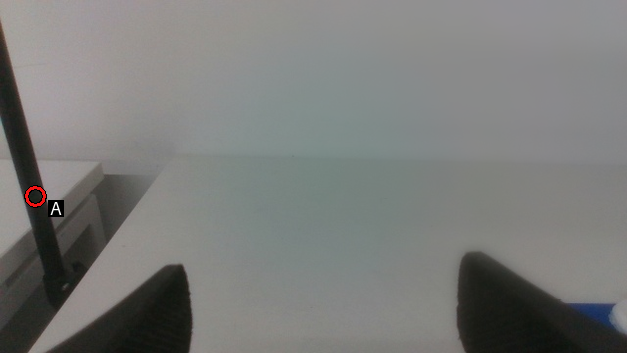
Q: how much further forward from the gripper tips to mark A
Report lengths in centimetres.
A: ~30.4 centimeters
